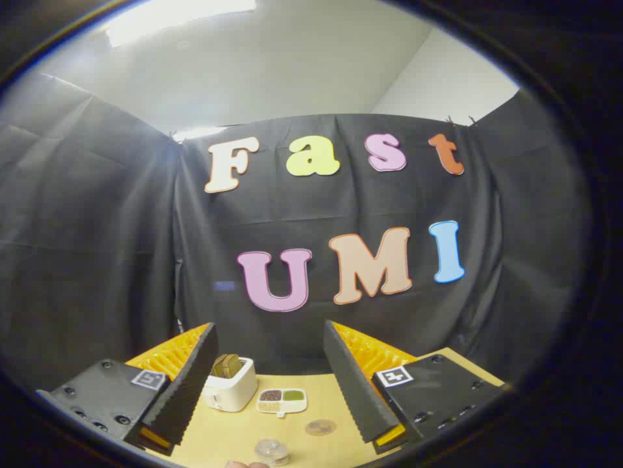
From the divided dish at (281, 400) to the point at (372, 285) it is 587 mm.
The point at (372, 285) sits 808 mm from the camera.
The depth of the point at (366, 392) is 63 mm.
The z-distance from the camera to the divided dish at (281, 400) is 456 mm.
